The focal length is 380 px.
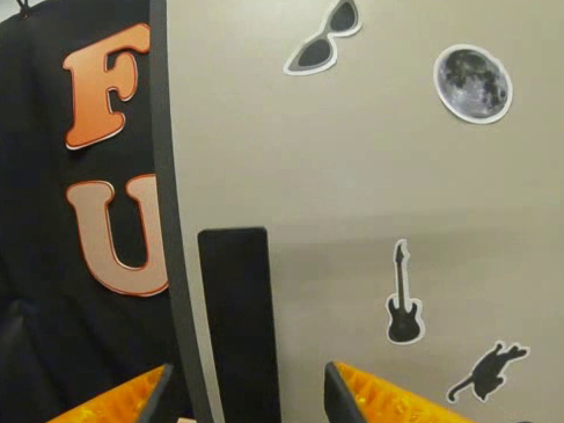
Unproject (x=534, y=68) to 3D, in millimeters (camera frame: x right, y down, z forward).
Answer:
(139, -88, 159)

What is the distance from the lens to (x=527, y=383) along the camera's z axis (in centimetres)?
17.1

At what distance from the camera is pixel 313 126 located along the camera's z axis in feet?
0.597

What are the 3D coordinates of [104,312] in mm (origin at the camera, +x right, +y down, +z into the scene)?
(-420, 278, 809)

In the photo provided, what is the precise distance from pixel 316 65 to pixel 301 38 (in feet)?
0.064

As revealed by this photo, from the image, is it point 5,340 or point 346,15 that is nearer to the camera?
point 346,15

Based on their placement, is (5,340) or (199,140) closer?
(199,140)

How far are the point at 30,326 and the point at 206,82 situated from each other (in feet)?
3.232

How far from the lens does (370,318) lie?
0.604 feet

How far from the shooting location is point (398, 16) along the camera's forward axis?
0.170 meters

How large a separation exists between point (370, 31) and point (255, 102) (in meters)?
0.075

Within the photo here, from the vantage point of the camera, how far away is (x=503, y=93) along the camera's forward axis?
0.164 metres

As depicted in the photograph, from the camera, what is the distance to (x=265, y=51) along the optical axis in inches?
7.17

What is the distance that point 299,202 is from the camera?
185 mm

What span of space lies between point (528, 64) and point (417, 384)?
0.690ft

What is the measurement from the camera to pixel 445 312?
178 mm

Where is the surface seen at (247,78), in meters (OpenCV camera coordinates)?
(-0.017, -0.079, 0.185)

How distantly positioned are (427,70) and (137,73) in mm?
767

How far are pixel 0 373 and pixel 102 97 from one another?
85.9cm

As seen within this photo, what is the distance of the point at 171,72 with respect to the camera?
0.191 meters
